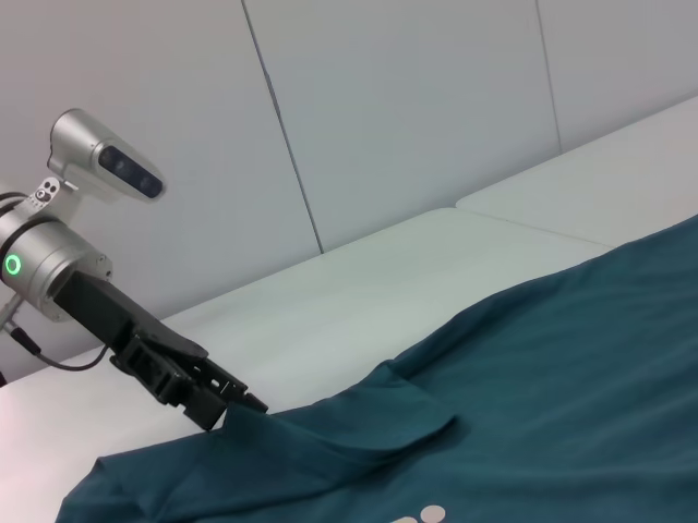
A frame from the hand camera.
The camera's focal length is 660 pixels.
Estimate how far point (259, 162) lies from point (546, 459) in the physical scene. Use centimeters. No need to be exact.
53 cm.
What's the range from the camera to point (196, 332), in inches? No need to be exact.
28 in.
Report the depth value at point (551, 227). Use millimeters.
690 mm.
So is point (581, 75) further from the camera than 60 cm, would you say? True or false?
True.
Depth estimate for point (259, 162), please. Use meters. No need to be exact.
0.79 m.
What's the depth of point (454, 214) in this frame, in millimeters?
826 mm.
